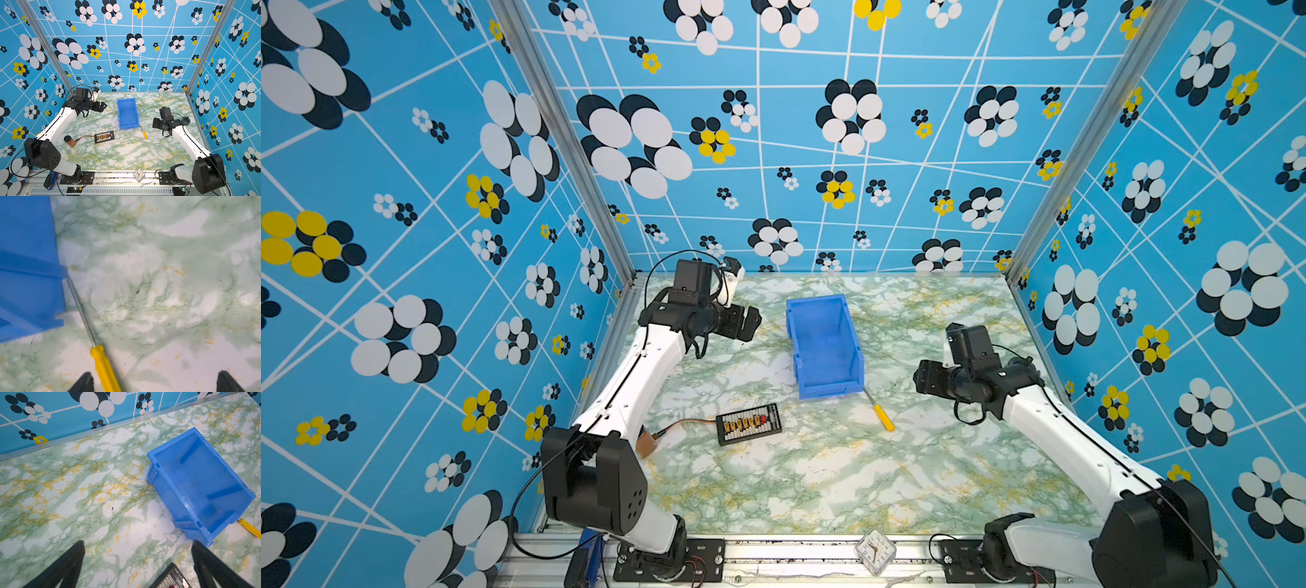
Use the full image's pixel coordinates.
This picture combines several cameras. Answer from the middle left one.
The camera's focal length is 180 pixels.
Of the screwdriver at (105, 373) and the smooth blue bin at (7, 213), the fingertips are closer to the screwdriver.
